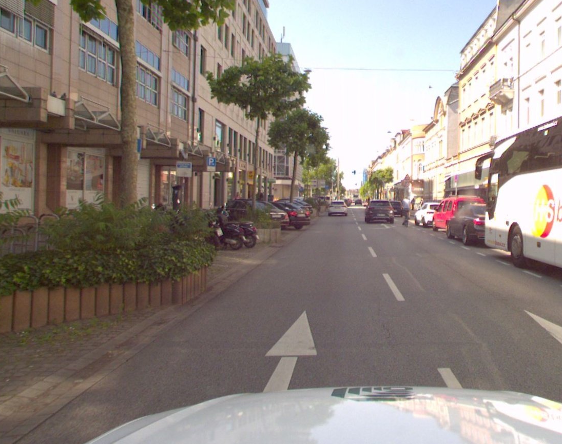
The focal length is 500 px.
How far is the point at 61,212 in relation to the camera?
8.53 metres

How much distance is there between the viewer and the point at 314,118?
101ft

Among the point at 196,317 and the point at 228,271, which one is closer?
the point at 196,317

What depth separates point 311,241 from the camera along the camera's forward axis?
1898 cm

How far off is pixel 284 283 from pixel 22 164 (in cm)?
1420

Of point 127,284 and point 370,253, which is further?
point 370,253

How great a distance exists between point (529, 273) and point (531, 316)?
4593 millimetres

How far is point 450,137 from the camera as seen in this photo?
189 ft

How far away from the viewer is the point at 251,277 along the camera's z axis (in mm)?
10528

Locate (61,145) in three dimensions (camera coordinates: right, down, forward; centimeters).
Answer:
(-853, -309, 2174)

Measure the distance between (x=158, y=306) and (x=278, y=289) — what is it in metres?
2.19

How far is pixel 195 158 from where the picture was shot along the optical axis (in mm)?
30716

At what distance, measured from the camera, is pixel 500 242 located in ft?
40.0

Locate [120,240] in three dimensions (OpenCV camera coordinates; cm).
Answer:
(-208, 23, 726)

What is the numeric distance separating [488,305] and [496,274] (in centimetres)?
364

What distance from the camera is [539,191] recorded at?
9.81 meters

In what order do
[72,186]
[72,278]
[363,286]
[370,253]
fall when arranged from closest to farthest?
[72,278]
[363,286]
[370,253]
[72,186]

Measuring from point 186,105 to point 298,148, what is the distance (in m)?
10.5

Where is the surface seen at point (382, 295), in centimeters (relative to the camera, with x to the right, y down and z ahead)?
(170, 117, 799)

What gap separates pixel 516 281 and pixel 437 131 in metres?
59.5

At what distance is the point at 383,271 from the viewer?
1049 centimetres

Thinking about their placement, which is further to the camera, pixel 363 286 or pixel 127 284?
pixel 363 286

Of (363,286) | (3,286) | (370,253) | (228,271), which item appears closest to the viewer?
(3,286)
